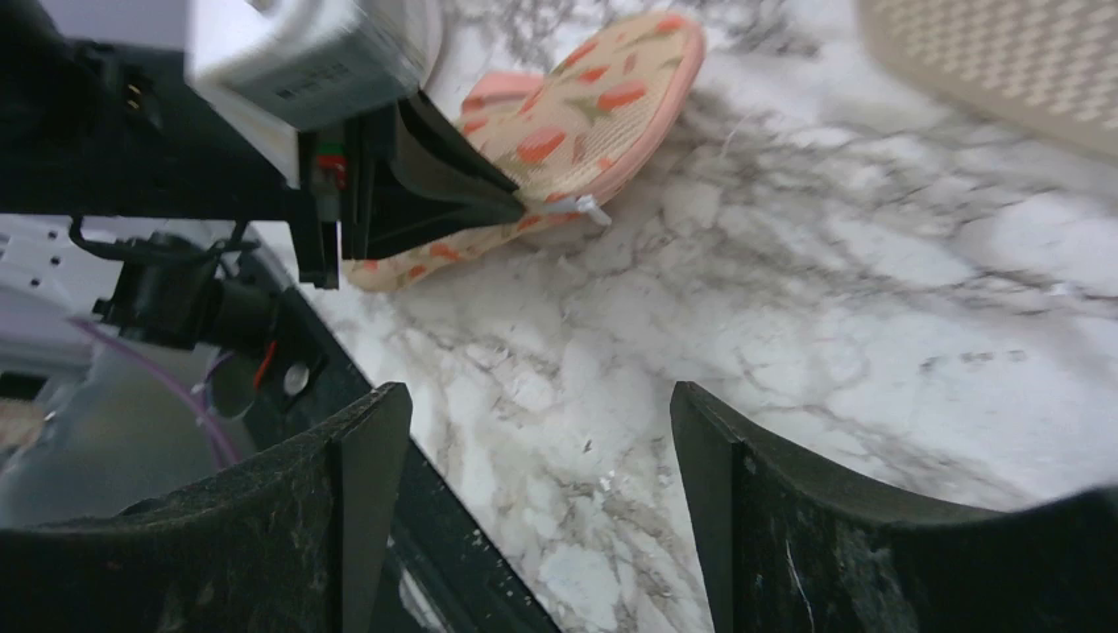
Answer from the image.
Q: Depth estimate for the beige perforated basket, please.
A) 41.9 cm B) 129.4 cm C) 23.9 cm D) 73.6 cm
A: C
